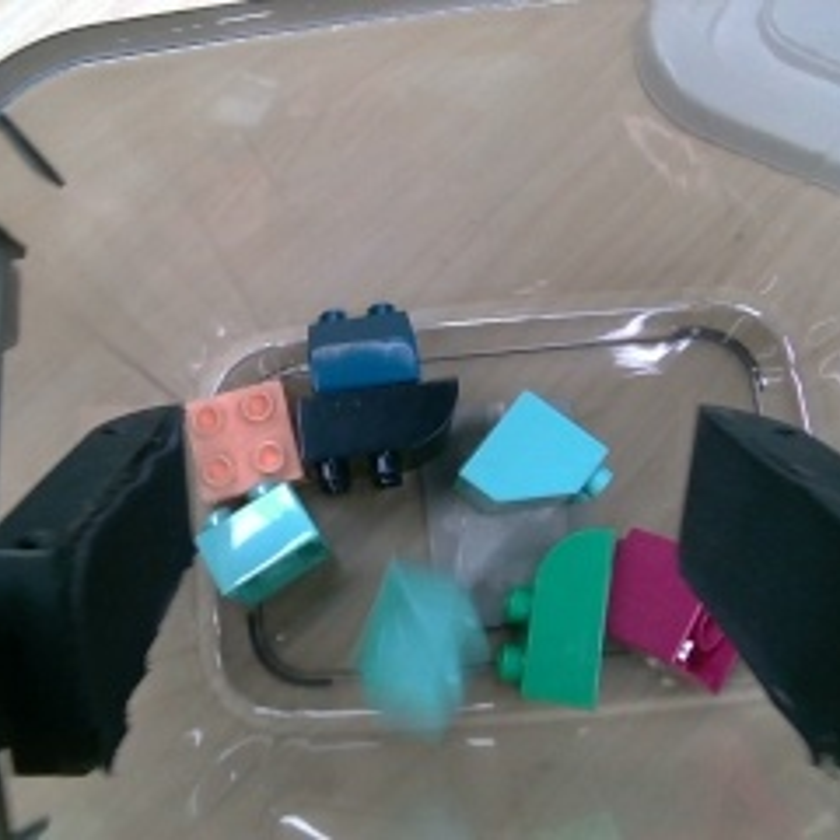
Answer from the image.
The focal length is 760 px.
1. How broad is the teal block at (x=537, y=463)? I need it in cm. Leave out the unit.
2.9
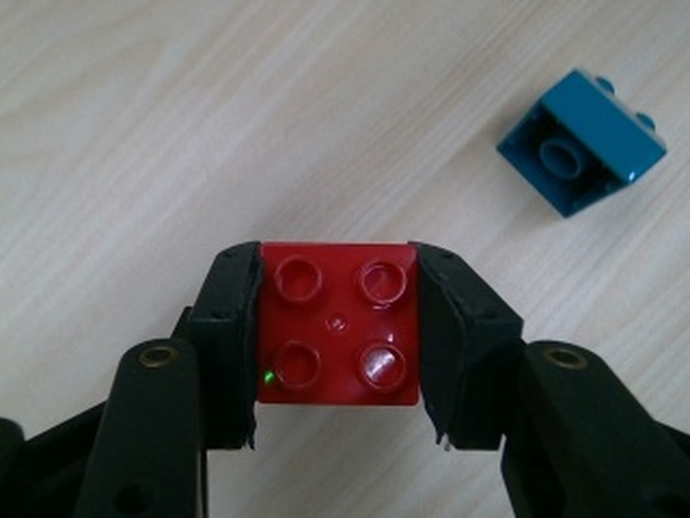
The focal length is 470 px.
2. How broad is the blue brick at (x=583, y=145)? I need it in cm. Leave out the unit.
3.4
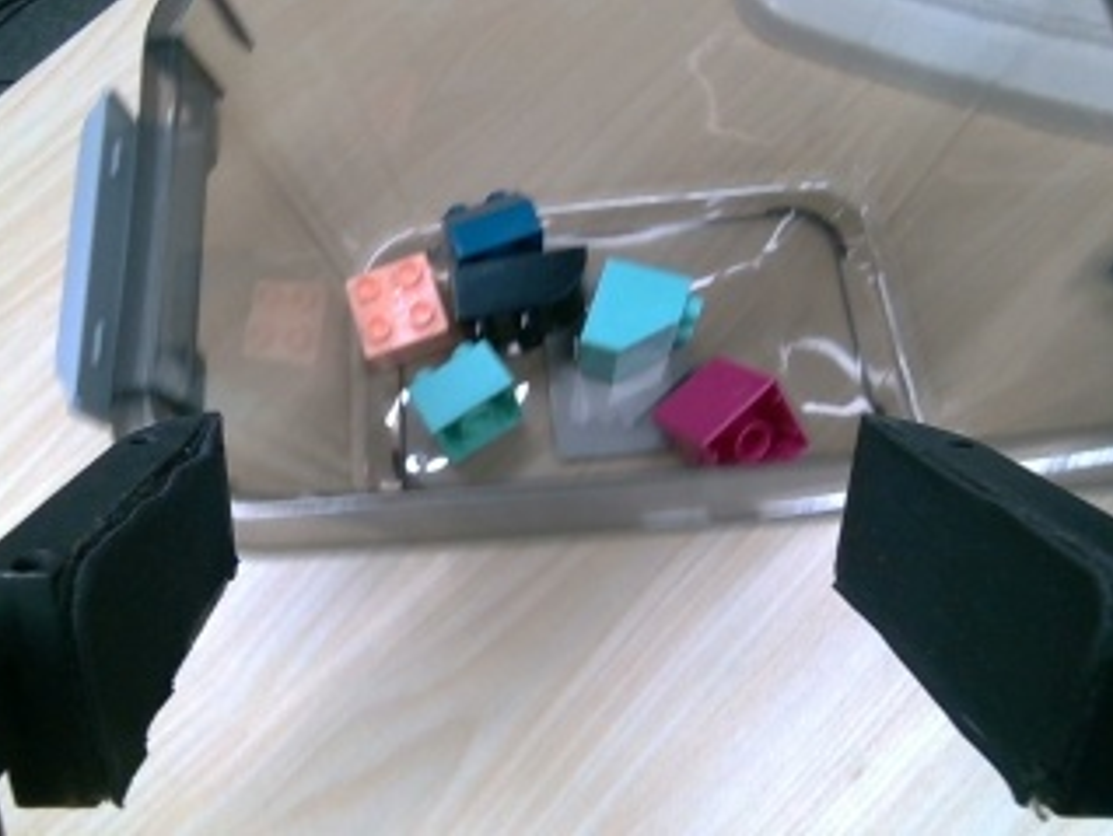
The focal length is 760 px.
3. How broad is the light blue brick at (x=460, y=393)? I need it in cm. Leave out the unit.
3.2
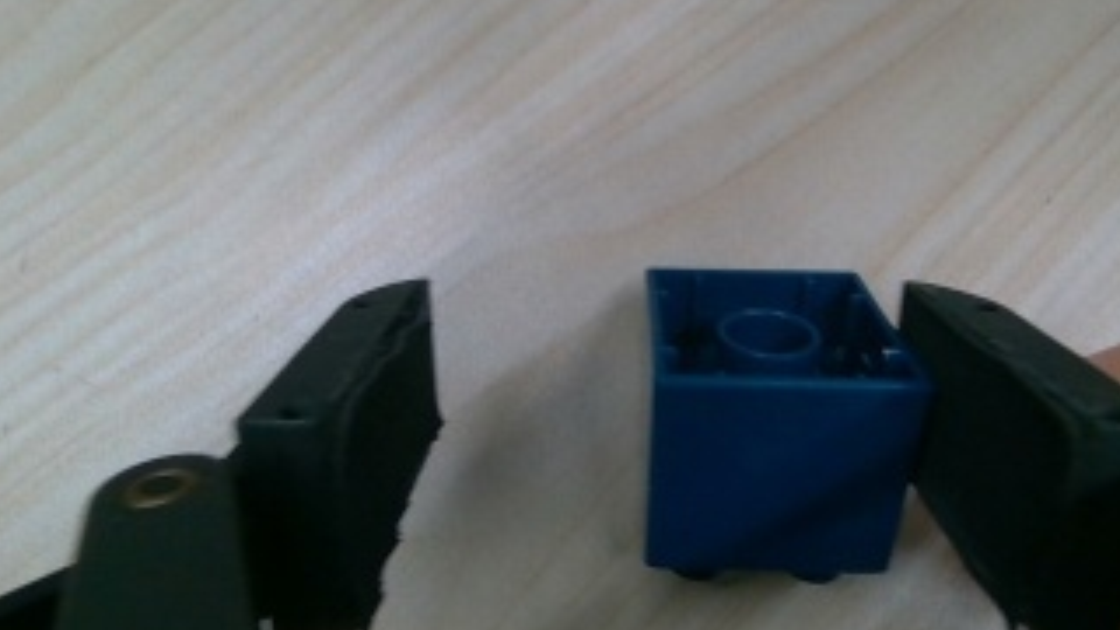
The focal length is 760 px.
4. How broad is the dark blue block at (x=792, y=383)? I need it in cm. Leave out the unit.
2.9
